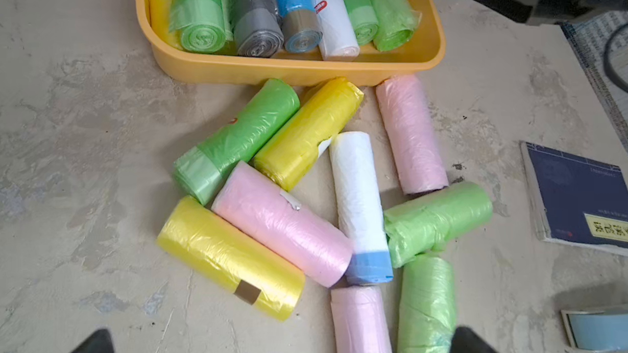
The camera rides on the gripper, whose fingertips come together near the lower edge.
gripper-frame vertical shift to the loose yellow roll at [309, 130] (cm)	down: 5.5
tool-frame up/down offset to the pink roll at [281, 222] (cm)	down: 10.5
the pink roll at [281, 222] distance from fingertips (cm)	20.9
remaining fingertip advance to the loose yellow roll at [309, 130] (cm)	25.6
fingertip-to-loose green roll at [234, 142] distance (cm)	24.4
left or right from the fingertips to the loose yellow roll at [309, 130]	right
